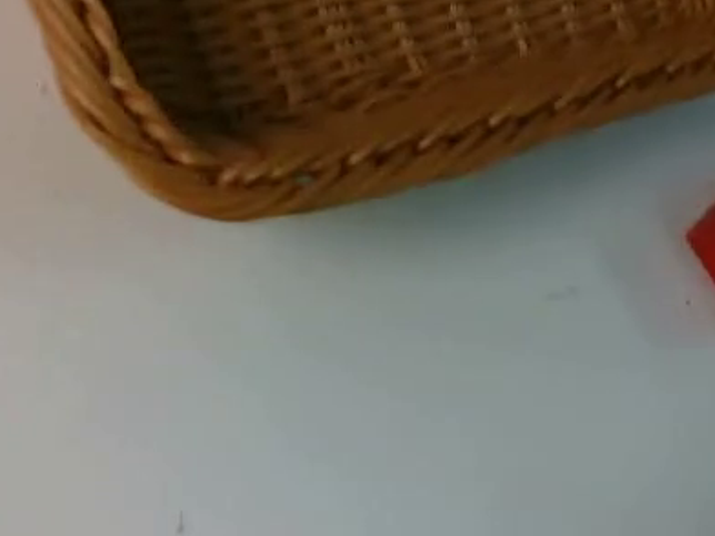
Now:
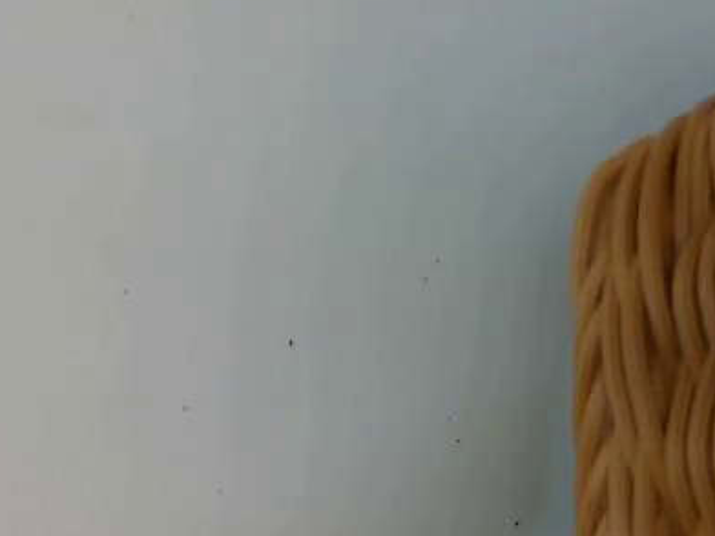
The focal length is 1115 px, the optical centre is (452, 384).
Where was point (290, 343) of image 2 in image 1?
out of view
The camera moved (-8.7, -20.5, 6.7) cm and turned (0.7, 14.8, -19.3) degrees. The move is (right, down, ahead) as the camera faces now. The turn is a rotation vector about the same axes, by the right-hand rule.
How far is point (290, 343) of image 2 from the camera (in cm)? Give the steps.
In image 1: out of view, so can't triangulate
Depth by eye ≈ 23.8 cm
